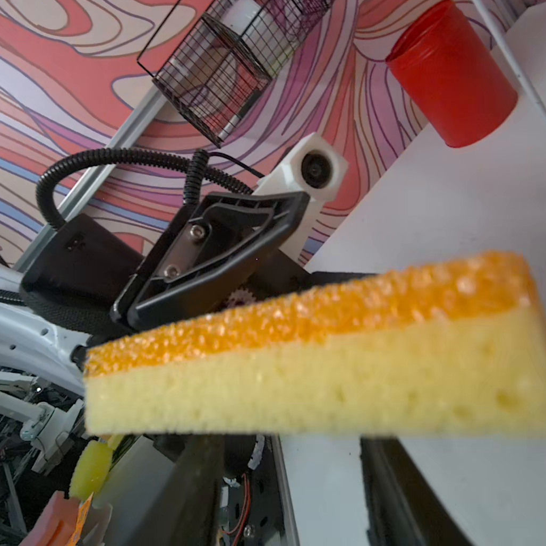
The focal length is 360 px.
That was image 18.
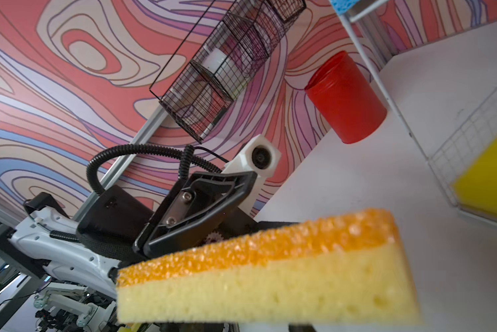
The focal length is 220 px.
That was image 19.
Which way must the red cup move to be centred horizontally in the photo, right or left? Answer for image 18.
left
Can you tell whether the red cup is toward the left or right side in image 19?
right
